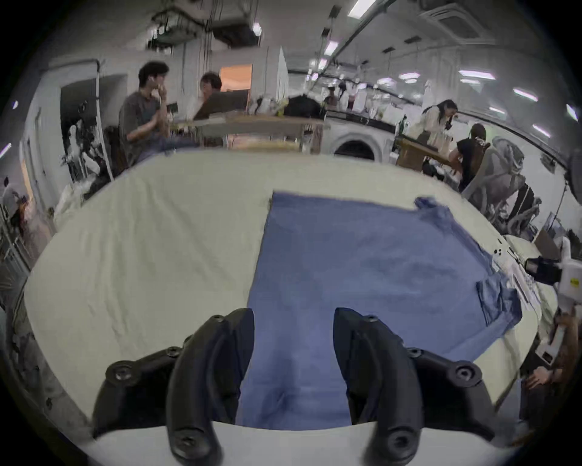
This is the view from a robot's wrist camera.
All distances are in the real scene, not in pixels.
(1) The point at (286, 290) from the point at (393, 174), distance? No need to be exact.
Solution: Around 0.85 m.
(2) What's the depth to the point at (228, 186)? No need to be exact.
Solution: 0.45 m from the camera.
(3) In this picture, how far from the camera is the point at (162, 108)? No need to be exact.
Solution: Somewhere near 0.87 m.
